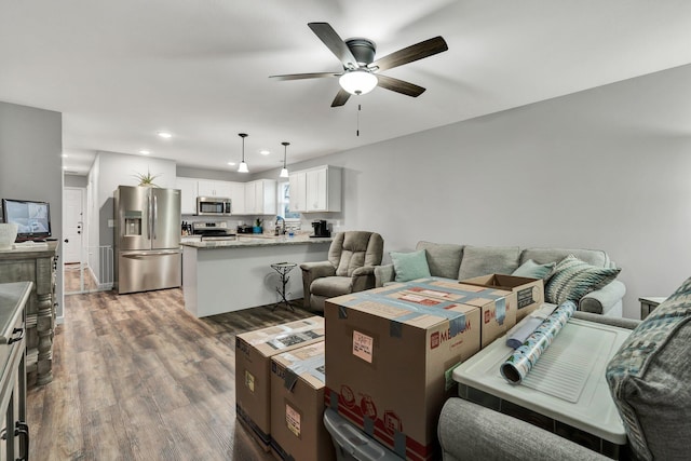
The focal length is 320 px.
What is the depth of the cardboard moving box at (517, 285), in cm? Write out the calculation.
Edge pixels: (459, 282), (544, 294)
True span ≈ 41.2 cm
Span in pixels = √((544 − 459)² + (294 − 282)²) = 86 px
Depth = focal length × true span / span in pixels = 320 × 41.2 / 86 = 153.3 cm
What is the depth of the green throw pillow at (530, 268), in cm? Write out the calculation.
Edge pixels: (511, 274), (555, 263)
True span ≈ 39.4 cm
Span in pixels = √((555 − 511)² + (274 − 263)²) = 45 px
Depth = focal length × true span / span in pixels = 320 × 39.4 / 45 = 280.2 cm
